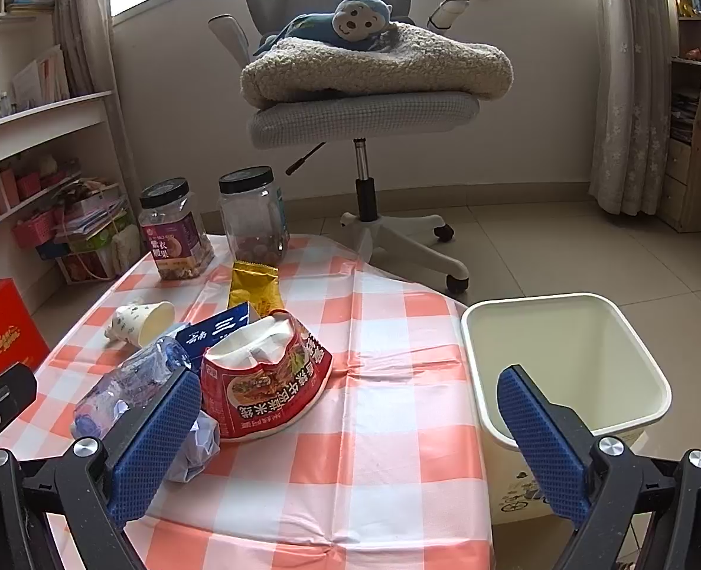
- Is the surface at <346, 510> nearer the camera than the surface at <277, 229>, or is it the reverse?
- the surface at <346, 510>
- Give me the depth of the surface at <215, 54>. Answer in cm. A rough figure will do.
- 115 cm
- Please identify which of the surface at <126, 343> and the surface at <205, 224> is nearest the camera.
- the surface at <126, 343>
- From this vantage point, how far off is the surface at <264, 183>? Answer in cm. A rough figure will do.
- 56 cm
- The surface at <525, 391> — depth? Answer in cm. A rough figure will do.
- 9 cm
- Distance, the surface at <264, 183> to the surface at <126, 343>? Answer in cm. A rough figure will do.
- 33 cm
